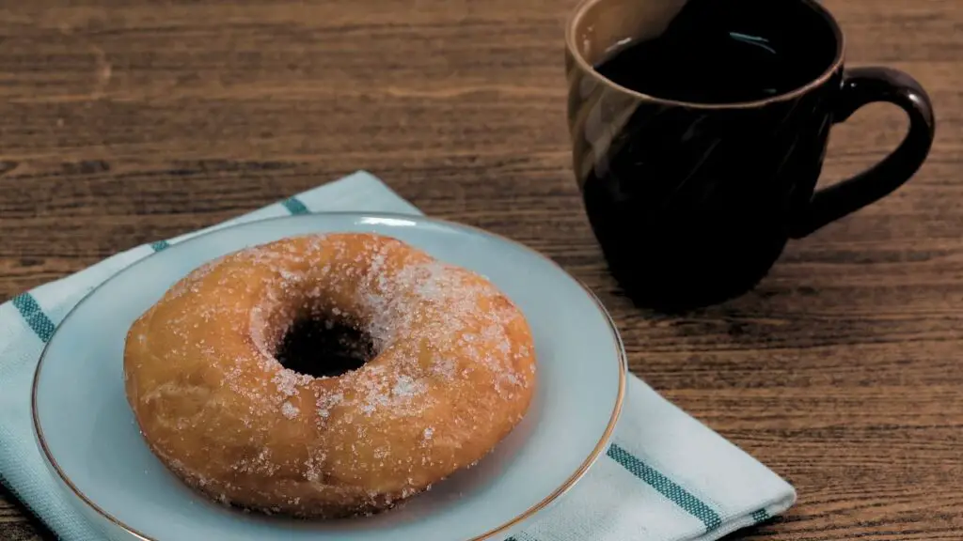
Operator: Depth to the donut located at (328,412), please. Use millimetres. Roughly is fine.
Robot: 382 mm
Operator: Depth to the mug handle, please. Use millimetres. Roughly is fine.
Robot: 467 mm
Operator: Depth to point (710,178), please. Use millimetres. Roughly is fine.
Robot: 450 mm
Operator: Depth to the donut hole, please. Use millimetres. Roughly is fine.
Robot: 436 mm
Operator: Depth to point (404,224), please. Use millimetres. Roughly is fine.
Robot: 472 mm
Operator: Depth to point (392,308), please. Use millimetres. Roughly is fine.
Robot: 419 mm
